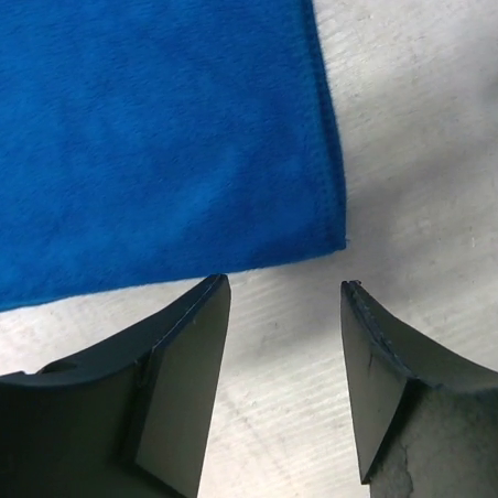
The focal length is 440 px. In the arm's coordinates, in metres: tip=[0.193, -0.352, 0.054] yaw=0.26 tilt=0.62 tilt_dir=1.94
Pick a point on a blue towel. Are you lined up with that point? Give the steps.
Blue towel: at (141, 126)
Going straight down, the gripper lands at: (292, 258)
Error right in the image ≈ -0.060 m
Error up in the image ≈ 0.053 m
Image right, in the arm's axes = (cos(yaw), sin(yaw)) = (cos(0.26), sin(0.26)) = (0.966, 0.257)
Image up, in the arm's axes = (-sin(yaw), cos(yaw)) = (-0.257, 0.966)
Move = error right × image right + error up × image up = -0.060 × (0.966, 0.257) + 0.053 × (-0.257, 0.966) = (-0.072, 0.036) m
Target = tip + move = (0.193, -0.352) + (-0.072, 0.036) = (0.121, -0.316) m
Length of the move = √((-0.072)² + 0.036²) = 0.080 m
Lined up (within 0.02 m)? 0.080 ≥ 0.02, so no
